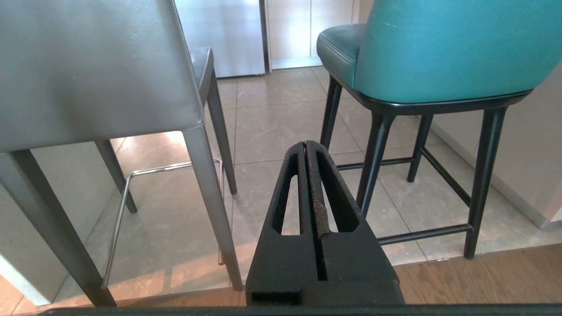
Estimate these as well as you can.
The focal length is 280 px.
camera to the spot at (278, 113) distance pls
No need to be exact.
I'd estimate 1707 mm.

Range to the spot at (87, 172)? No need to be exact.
1009 mm.

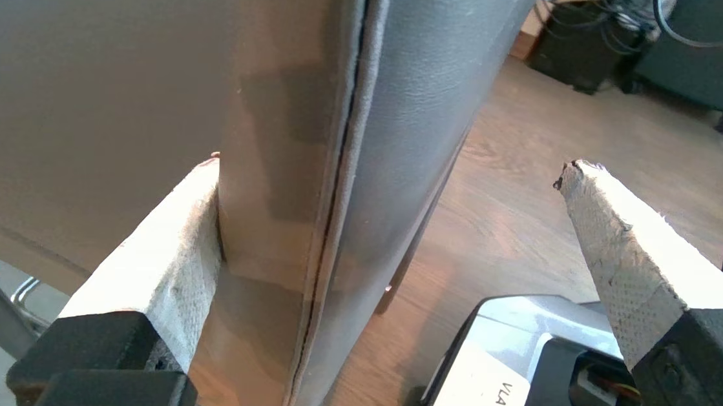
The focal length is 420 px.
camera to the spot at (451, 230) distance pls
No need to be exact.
I'd estimate 1033 mm.

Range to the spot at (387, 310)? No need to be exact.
856 mm.

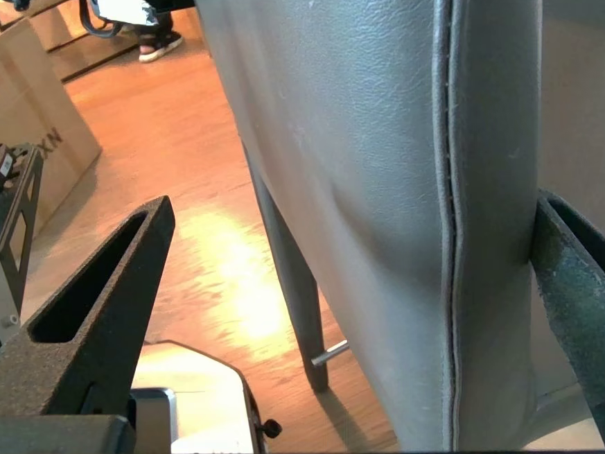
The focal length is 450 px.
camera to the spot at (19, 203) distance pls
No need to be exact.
I'd estimate 521 mm.

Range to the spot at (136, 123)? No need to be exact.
1823 mm.

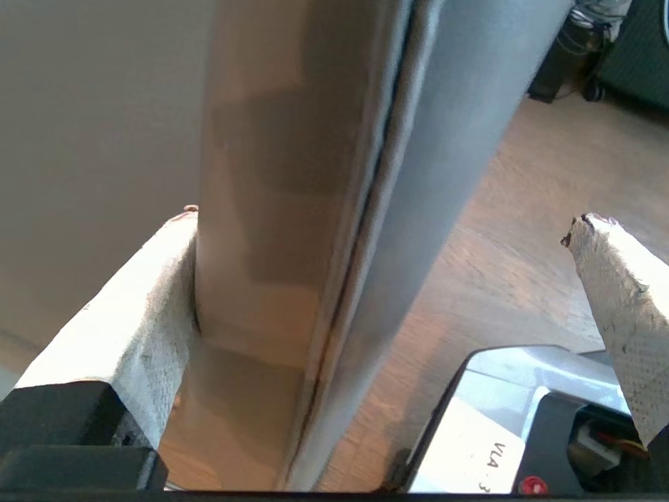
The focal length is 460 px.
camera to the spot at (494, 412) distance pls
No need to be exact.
I'd estimate 538 mm.

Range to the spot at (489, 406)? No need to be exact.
543 mm.

